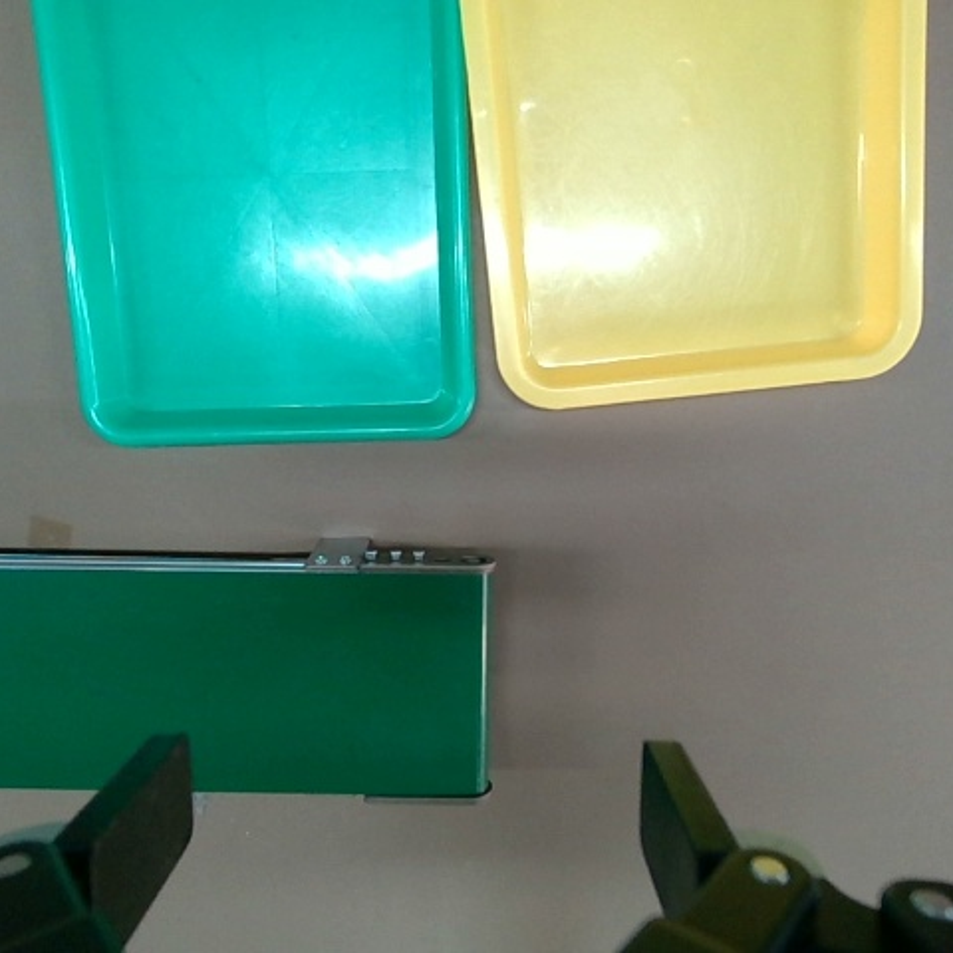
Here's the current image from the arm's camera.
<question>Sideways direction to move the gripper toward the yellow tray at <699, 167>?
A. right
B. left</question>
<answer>A. right</answer>
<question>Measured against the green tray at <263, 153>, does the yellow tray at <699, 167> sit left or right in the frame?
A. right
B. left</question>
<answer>A. right</answer>
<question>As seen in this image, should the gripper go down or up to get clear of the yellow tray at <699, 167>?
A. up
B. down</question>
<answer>B. down</answer>
